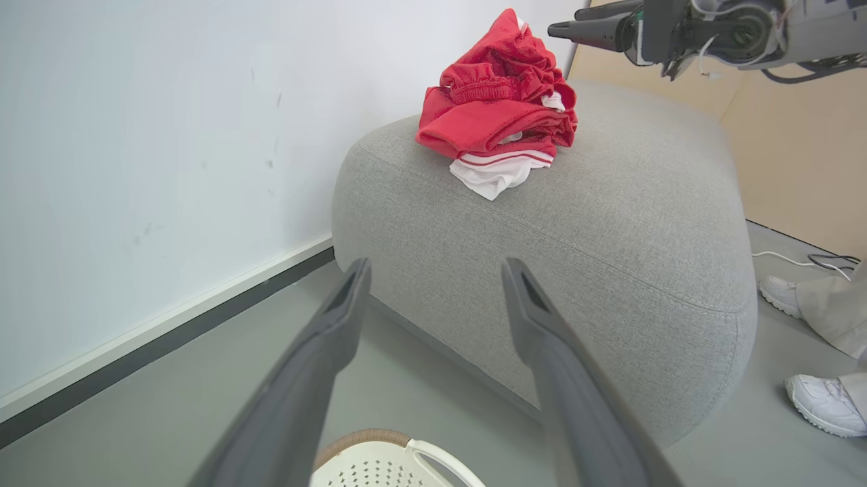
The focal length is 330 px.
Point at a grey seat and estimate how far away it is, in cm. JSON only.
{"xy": [609, 224], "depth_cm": 34.5}
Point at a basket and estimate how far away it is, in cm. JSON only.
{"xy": [368, 437], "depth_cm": 33.0}
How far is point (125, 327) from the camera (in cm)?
42.9
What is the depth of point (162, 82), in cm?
35.2
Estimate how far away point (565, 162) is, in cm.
41.7
